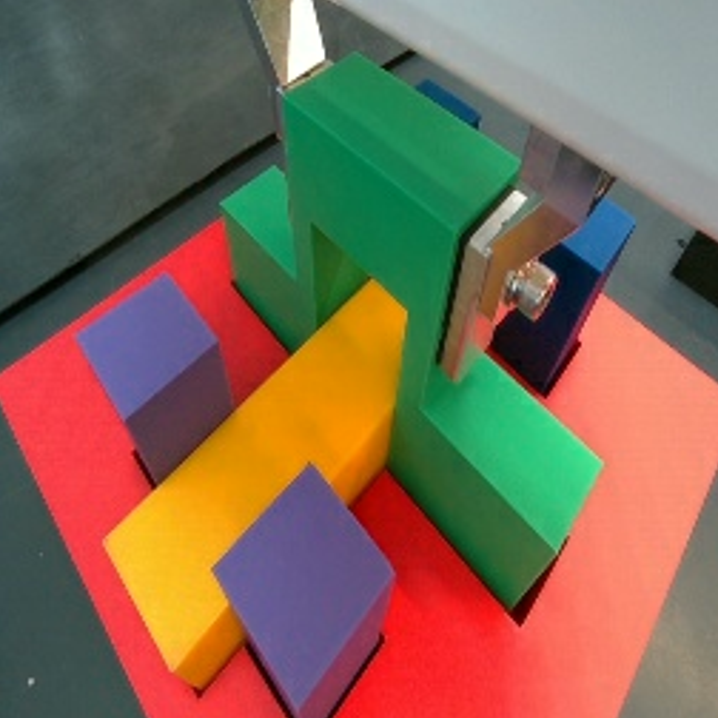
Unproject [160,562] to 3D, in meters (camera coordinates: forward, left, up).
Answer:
(0.125, 0.056, -0.044)

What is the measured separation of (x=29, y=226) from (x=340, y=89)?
23.9 centimetres

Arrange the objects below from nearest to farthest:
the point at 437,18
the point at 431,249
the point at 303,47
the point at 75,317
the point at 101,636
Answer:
1. the point at 437,18
2. the point at 431,249
3. the point at 303,47
4. the point at 101,636
5. the point at 75,317

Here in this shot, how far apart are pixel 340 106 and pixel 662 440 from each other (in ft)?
0.54

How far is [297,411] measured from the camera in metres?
0.15

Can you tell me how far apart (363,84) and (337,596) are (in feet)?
0.35

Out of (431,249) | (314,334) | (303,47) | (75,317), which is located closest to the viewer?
(431,249)

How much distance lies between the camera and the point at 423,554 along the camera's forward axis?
6.26 inches

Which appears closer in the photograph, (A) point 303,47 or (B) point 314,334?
(A) point 303,47

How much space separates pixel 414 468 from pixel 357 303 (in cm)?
5.2

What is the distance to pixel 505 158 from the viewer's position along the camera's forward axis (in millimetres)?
117

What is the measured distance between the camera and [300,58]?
0.14 meters

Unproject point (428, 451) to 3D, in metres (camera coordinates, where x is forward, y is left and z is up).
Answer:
(0.152, -0.024, -0.024)

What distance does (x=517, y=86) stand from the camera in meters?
0.07

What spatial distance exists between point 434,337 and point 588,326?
125 millimetres

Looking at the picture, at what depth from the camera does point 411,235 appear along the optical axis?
0.373ft

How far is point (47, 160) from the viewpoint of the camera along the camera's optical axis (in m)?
0.27

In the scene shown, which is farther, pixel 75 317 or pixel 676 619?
pixel 75 317

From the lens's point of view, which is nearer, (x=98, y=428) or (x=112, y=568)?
(x=112, y=568)

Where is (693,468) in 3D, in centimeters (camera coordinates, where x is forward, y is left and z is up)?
(17.9, -13.5, -3.3)

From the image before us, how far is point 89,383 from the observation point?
18.5 centimetres

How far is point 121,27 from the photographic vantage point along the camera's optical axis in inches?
11.46

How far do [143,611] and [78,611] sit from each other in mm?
105
